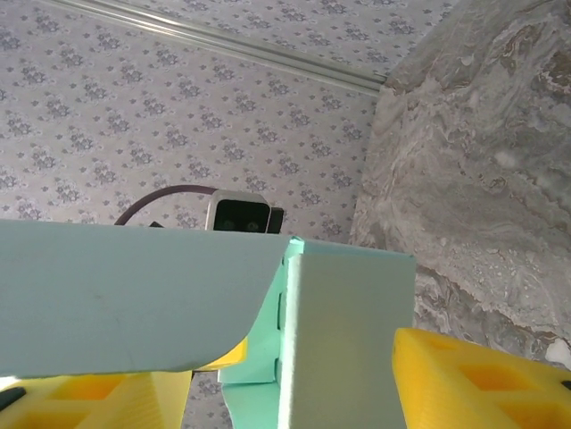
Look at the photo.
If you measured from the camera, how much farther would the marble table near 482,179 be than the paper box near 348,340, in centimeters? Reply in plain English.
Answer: The distance from the camera to the marble table near 482,179 exceeds that to the paper box near 348,340 by 26.4 cm.
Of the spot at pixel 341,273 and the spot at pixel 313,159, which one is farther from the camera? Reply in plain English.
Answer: Measured from the camera, the farther of the spot at pixel 313,159 and the spot at pixel 341,273 is the spot at pixel 313,159.
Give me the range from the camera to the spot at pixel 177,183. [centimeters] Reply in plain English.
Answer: Relative to the camera, the spot at pixel 177,183 sits at a depth of 77.2 cm.
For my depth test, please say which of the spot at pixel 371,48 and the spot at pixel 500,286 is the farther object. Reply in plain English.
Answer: As for the spot at pixel 371,48 and the spot at pixel 500,286, the farther away is the spot at pixel 371,48.
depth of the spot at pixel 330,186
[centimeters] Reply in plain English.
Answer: The spot at pixel 330,186 appears at a camera distance of 81.2 cm.
